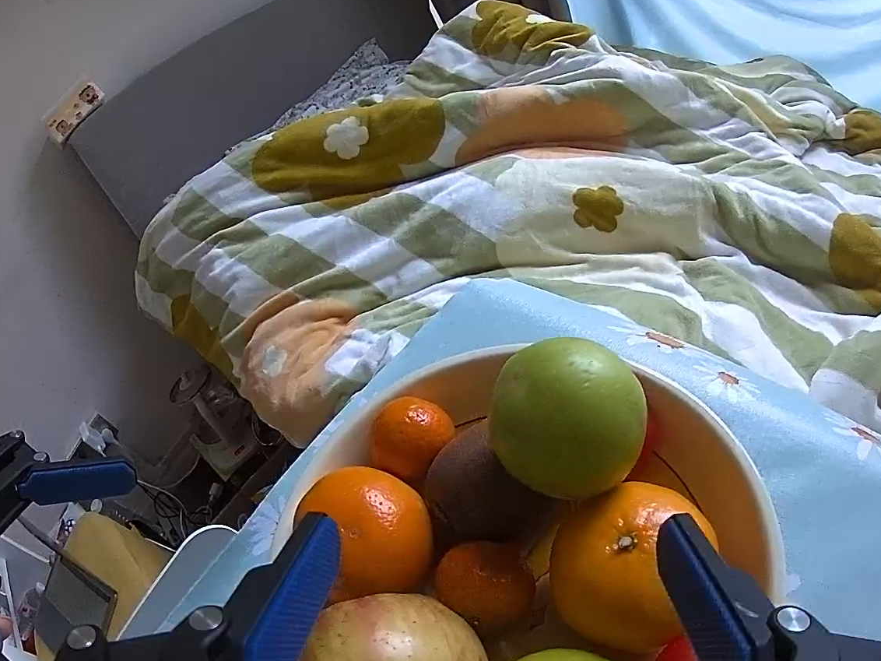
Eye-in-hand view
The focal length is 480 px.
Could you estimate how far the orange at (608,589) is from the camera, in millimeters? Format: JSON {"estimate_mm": 132}
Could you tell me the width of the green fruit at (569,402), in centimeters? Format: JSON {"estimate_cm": 5.0}
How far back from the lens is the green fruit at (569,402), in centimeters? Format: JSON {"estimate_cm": 13.9}
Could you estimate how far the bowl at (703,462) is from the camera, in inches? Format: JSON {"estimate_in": 6.8}
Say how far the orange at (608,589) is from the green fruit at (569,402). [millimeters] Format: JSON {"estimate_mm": 57}
